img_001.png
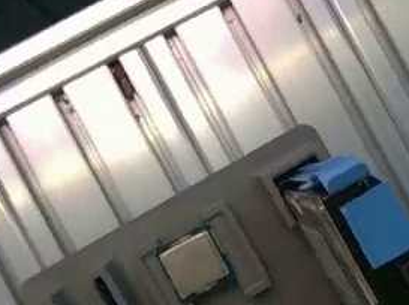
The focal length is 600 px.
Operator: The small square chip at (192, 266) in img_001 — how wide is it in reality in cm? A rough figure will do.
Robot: 3
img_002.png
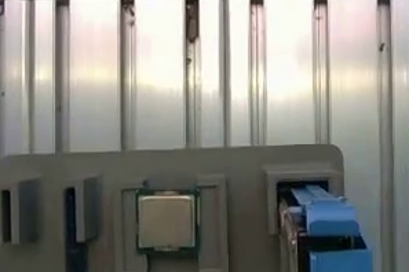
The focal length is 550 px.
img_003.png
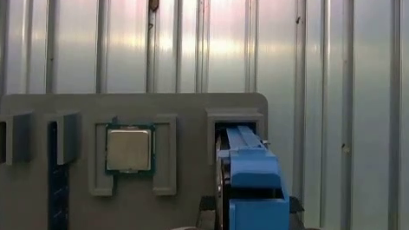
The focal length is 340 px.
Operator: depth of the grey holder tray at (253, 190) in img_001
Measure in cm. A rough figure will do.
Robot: 37
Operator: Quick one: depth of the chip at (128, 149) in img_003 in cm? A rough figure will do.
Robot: 25
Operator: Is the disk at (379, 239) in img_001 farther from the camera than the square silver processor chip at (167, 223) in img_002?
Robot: no
